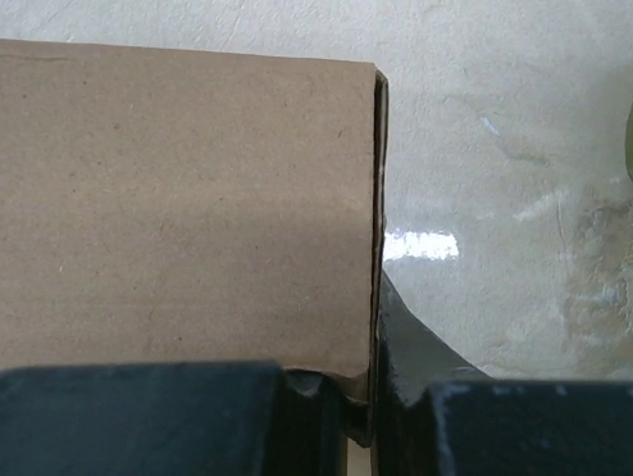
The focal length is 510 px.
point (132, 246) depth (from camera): 8 cm.
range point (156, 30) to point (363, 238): 15 cm.
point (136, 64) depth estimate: 9 cm.
